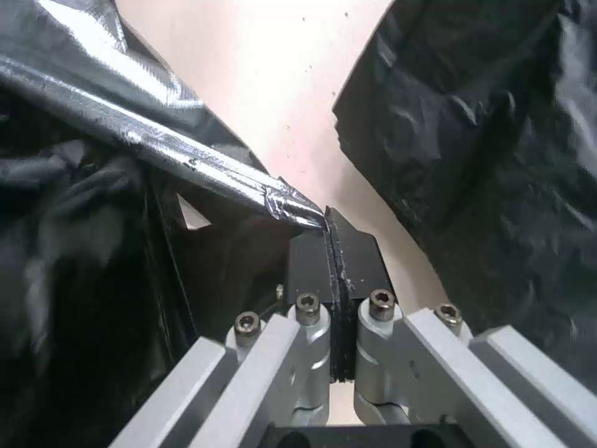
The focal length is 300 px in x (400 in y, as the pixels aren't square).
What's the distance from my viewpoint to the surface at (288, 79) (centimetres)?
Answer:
44.0cm
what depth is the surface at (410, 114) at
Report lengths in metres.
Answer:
0.264m
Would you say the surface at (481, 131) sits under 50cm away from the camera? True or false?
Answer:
true
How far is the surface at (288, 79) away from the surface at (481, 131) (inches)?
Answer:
10.7in
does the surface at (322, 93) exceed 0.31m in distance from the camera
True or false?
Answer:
true
